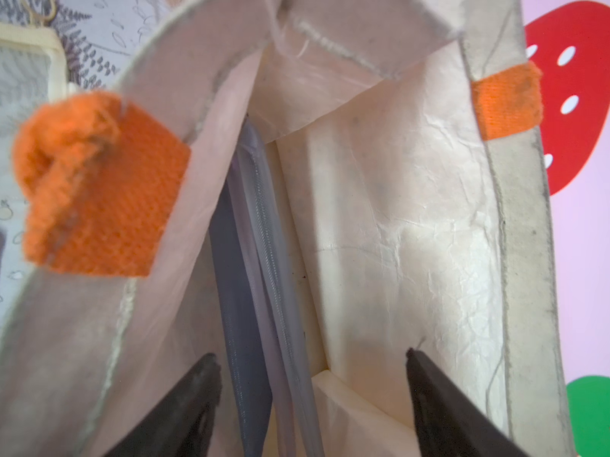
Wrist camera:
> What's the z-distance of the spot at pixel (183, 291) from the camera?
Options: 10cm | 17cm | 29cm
10cm
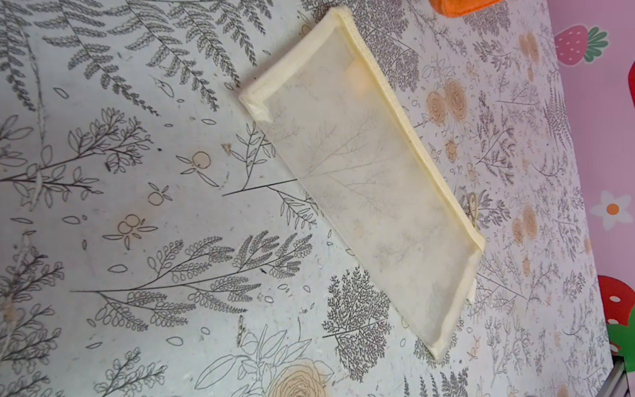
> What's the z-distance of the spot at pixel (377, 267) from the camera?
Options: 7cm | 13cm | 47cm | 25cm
25cm
